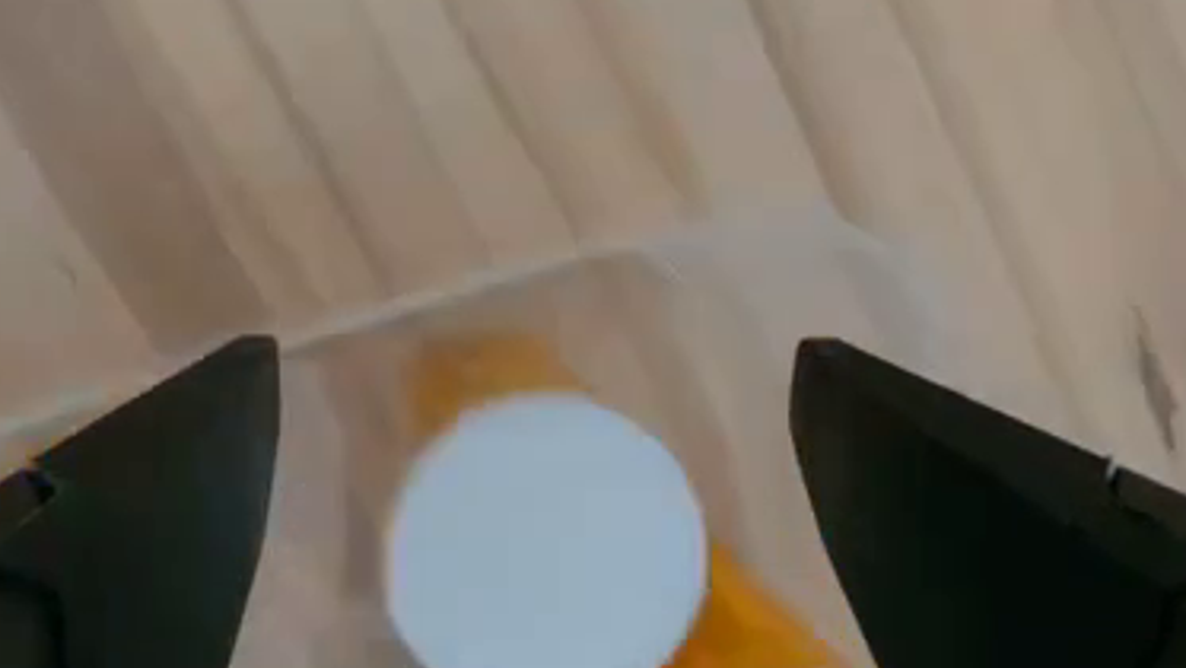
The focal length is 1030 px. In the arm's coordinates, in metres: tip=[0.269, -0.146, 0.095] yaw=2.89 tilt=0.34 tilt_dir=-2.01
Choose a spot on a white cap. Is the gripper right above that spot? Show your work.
White cap: pixel (545, 529)
Where the gripper would land: (469, 277)
Offset right in the picture ≈ 0.005 m
Offset up in the picture ≈ -0.029 m
Picture right, in the arm's axes = (cos(yaw), sin(yaw)) = (cos(2.89), sin(2.89)) = (-0.969, 0.249)
Picture up, in the arm's axes = (-sin(yaw), cos(yaw)) = (-0.249, -0.969)
Move = offset right × picture right + offset up × picture up = 0.005 × (-0.969, 0.249) + (-0.029) × (-0.249, -0.969) = (0.002, 0.029) m
Target = tip + move = (0.269, -0.146) + (0.002, 0.029) = (0.271, -0.117) m
Length of the move = √(0.002² + 0.029²) = 0.029 m
Lined up (within 0.02 m)? 0.029 ≥ 0.02, so no
